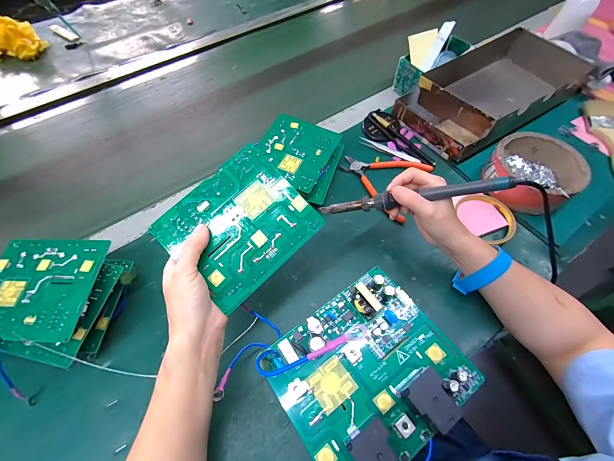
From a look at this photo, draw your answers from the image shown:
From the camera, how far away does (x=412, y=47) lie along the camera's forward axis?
521 millimetres

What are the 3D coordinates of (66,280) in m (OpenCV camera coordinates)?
(-0.270, 0.056, 0.309)

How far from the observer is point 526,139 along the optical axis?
437mm

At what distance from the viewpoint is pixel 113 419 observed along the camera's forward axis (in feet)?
1.008

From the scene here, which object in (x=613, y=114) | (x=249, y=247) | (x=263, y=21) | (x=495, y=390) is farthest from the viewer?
(x=495, y=390)

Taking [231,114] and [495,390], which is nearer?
[231,114]

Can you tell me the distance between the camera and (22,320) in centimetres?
29.1

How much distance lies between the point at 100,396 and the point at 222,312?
204 millimetres

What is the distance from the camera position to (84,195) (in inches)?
18.63

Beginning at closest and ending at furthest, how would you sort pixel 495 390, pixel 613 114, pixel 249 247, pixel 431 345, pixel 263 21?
1. pixel 431 345
2. pixel 249 247
3. pixel 613 114
4. pixel 263 21
5. pixel 495 390

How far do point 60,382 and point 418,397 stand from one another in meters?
0.393

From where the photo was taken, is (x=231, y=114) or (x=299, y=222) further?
(x=231, y=114)

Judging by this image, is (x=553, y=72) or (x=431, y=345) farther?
(x=553, y=72)

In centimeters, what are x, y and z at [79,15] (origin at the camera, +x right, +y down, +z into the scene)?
(-66.9, -63.0, 80.9)

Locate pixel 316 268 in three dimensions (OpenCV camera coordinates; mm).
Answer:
(14, 54, 390)

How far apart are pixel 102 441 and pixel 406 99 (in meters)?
0.673

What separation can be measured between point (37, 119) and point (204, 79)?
13.66 inches

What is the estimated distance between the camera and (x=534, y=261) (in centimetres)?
38.2

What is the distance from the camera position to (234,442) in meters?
0.289

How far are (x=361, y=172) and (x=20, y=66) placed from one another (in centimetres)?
90.4

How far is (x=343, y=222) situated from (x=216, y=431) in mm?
304

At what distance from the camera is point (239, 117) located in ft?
1.901

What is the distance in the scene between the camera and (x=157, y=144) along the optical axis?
1.758 feet
